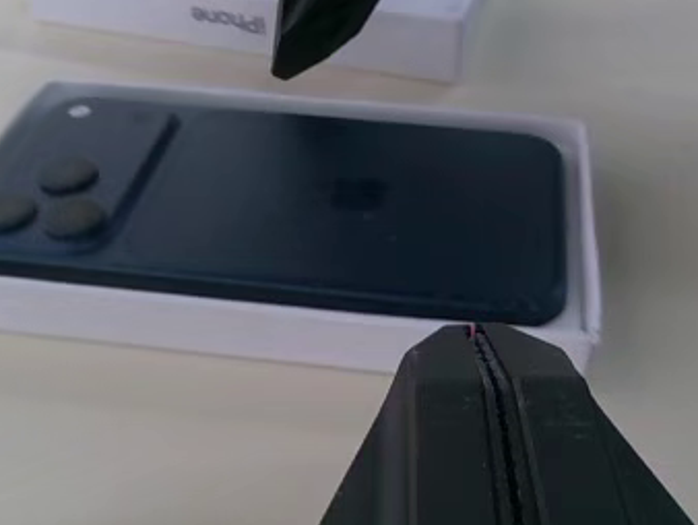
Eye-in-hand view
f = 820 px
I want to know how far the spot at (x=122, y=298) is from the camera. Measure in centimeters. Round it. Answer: The distance from the camera to the spot at (x=122, y=298) is 20 centimeters.
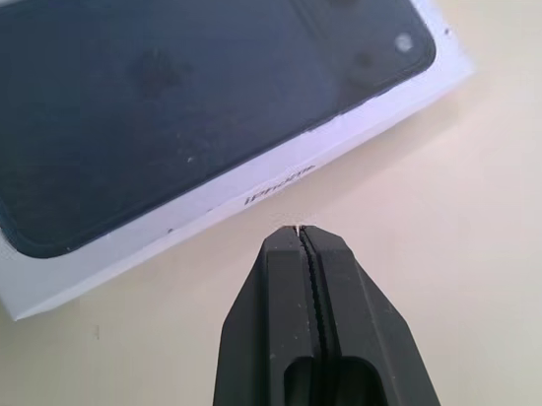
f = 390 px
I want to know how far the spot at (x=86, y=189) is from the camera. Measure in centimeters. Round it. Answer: The distance from the camera to the spot at (x=86, y=189) is 11 centimeters.
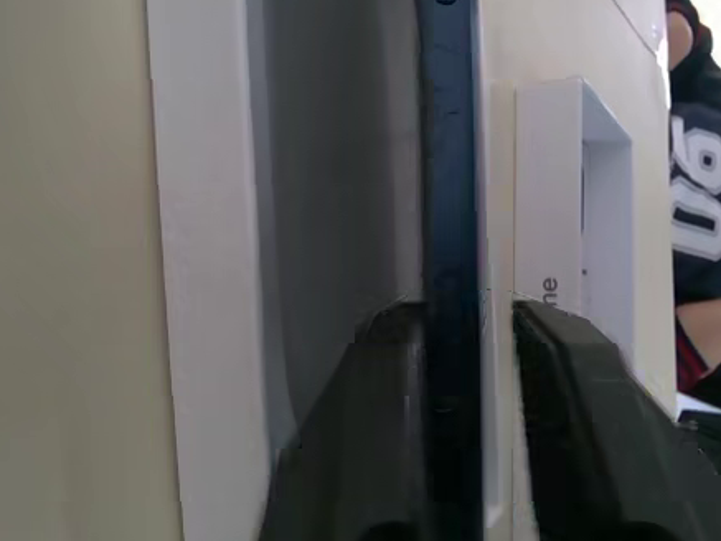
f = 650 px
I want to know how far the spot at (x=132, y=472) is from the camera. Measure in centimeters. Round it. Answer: The distance from the camera to the spot at (x=132, y=472) is 10 centimeters.
